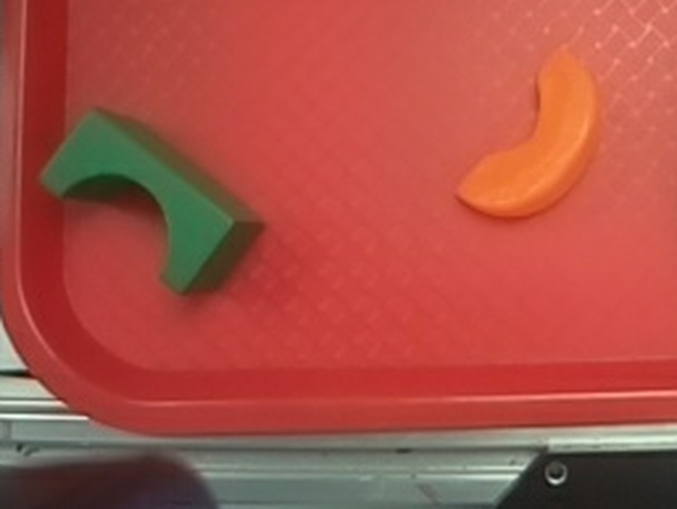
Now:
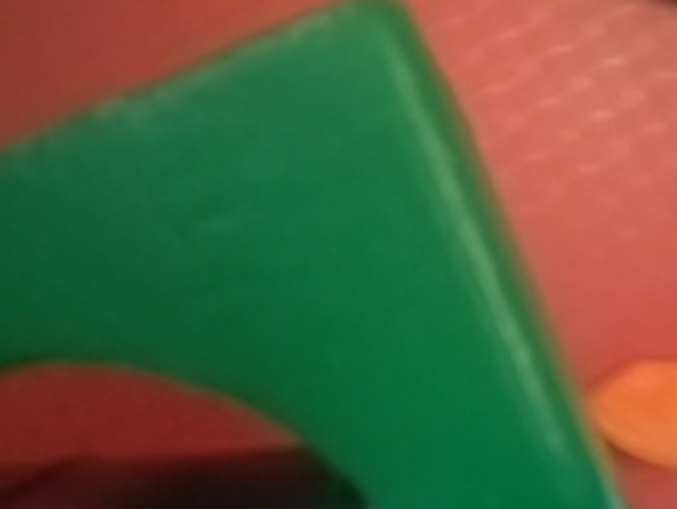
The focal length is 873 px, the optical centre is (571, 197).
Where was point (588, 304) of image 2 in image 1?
[446, 131]
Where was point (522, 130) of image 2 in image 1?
[381, 40]
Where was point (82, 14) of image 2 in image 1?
[128, 45]
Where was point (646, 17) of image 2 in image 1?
out of view
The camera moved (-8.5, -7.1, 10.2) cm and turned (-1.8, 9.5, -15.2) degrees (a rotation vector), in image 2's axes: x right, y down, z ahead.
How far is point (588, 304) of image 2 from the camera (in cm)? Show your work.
Same point in image 1: (446, 131)
Lens distortion: small
With the camera's turn undone = (446, 131) rotated by (1.8, -9.5, 15.2) degrees = (321, 49)
Disparity in x = 321 - 588 = -267 px
Pixels from centre = 321 - 571 = -250 px
Depth = (focal length * move right - pixels from centre * move ahead) / disparity = (873 * (-8.5) - (-250) * 10.2) / (-267) = (-7420.5 - (-2550)) / (-267) = -4870.5 / (-267) = 18.2 cm
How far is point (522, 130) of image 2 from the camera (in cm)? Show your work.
Same point in image 1: (381, 40)
Lens distortion: small
With the camera's turn undone = (381, 40) rotated by (1.8, -9.5, 15.2) degrees = (278, -63)
Disparity in x = 278 - 522 = -244 px
Pixels from centre = 278 - 571 = -293 px
Depth = (focal length * move right - pixels from centre * move ahead) / disparity = (873 * (-8.5) - (-293) * 10.2) / (-244) = (-7420.5 - (-2988.6)) / (-244) = -4431.9 / (-244) = 18.2 cm
